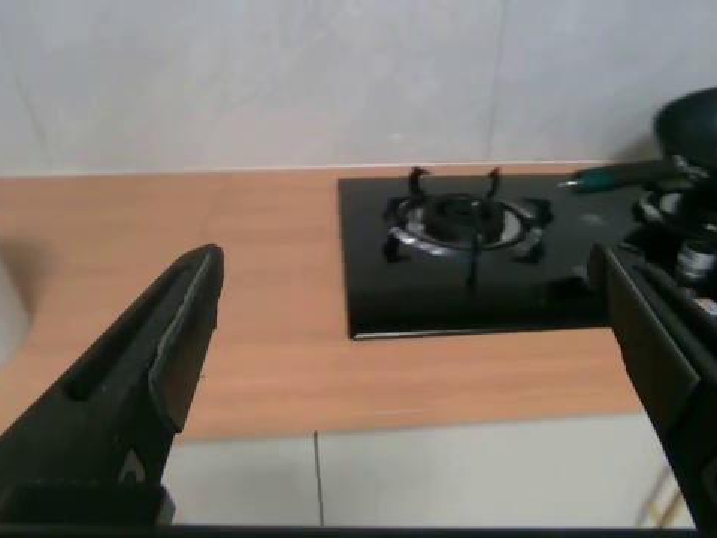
> Along the viewing direction, how far away is pixel (114, 106)? (in mm) Roughly is fine.
797
> I'm wondering how far pixel (324, 165) is from pixel (41, 283). (in mm) Roughly is fine.
475
> Tell me if pixel (35, 99) is nearer to the camera than 1800 mm. Return a boolean.
true
> Tell me how far into the scene pixel (41, 283) sits, measured from the camera. (in mm) Roughly is fine.
561
